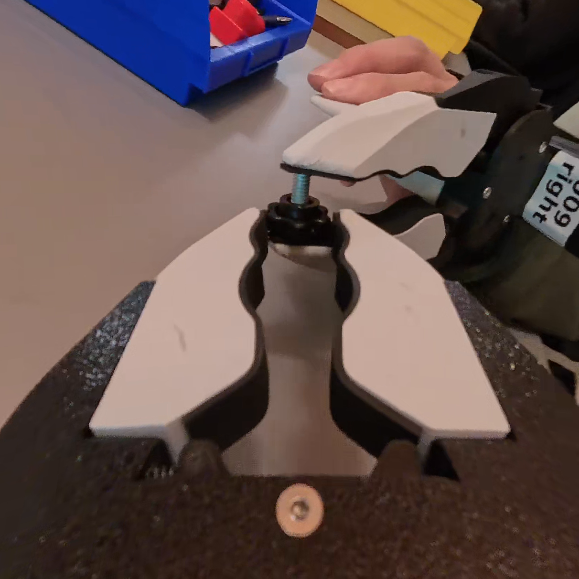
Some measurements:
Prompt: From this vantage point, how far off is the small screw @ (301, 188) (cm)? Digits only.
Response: 12.4

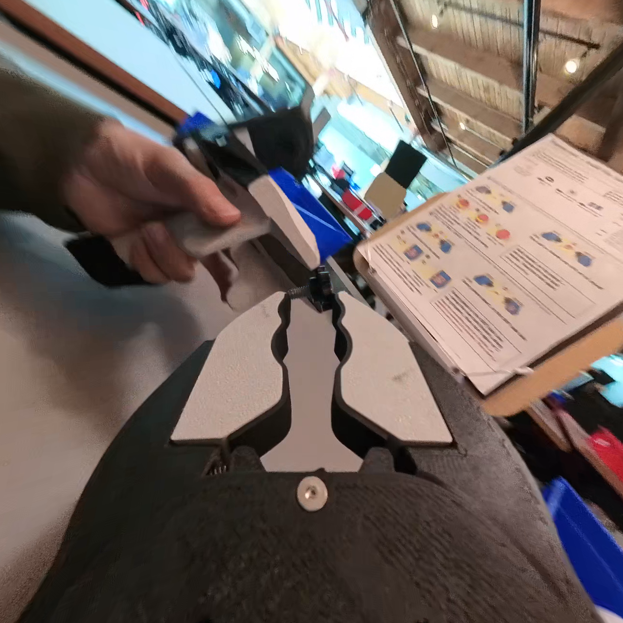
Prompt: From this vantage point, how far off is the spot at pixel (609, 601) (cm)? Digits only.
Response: 28.7

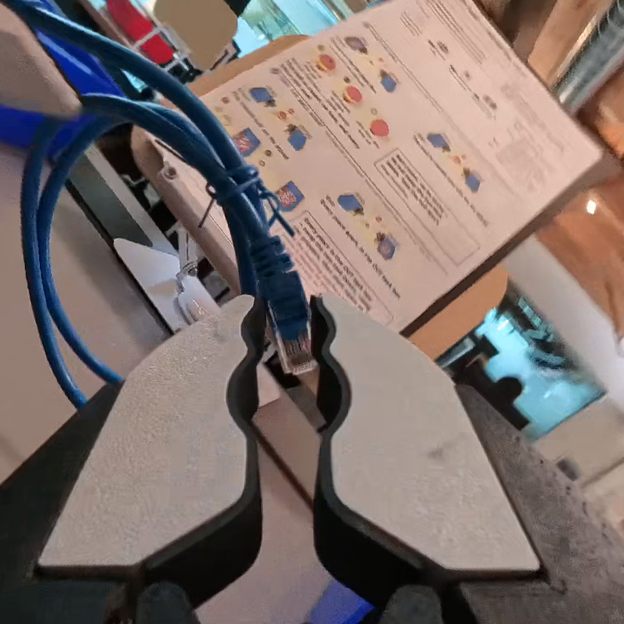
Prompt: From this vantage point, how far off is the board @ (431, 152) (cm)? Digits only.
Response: 50.3

